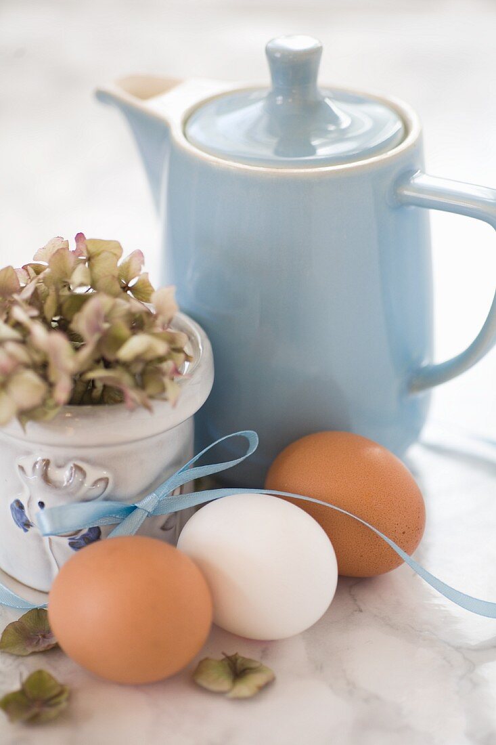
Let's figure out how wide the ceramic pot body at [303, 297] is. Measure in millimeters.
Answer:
99 mm
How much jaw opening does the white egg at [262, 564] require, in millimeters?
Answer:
46 mm
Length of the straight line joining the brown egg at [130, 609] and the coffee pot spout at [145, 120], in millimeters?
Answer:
200 mm
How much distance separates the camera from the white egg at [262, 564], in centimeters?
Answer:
43.7 cm
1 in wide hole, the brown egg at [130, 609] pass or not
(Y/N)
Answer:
N
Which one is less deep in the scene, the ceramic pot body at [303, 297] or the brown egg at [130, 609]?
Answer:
the brown egg
